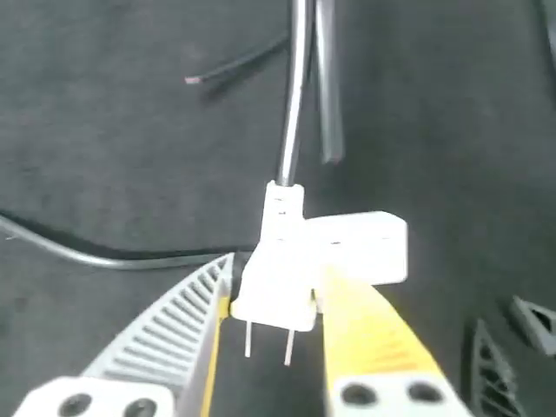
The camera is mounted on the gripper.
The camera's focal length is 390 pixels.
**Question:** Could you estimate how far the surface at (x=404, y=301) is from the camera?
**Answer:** 199 millimeters

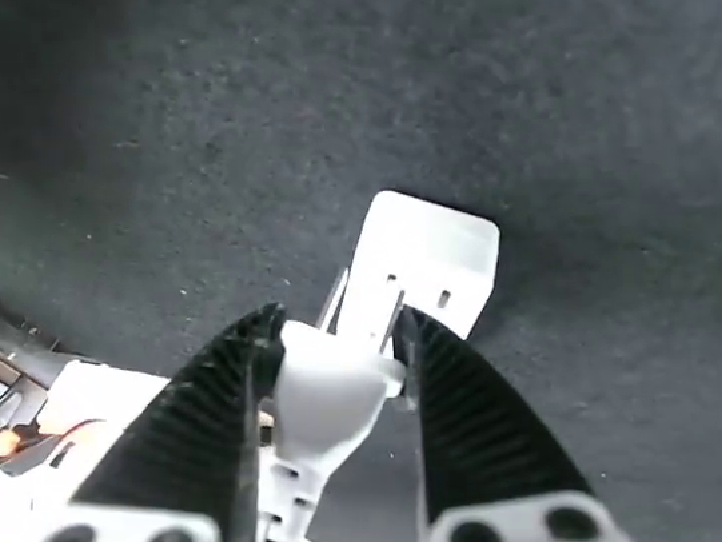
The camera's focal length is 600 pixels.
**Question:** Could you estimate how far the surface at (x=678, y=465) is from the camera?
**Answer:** 192 millimeters

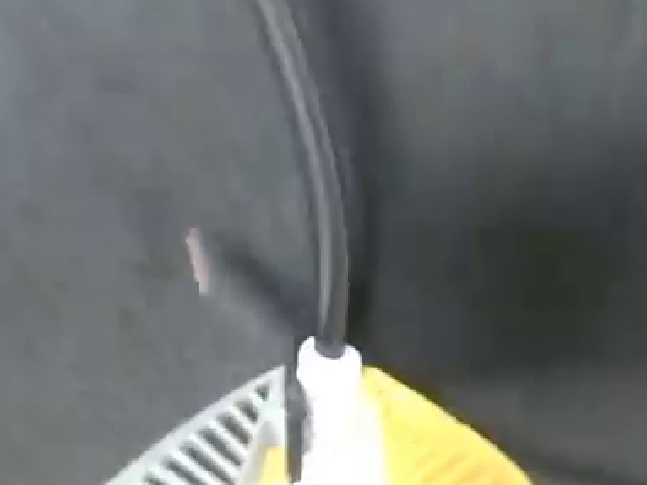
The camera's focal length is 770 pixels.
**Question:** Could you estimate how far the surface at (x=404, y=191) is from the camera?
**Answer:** 109 millimeters

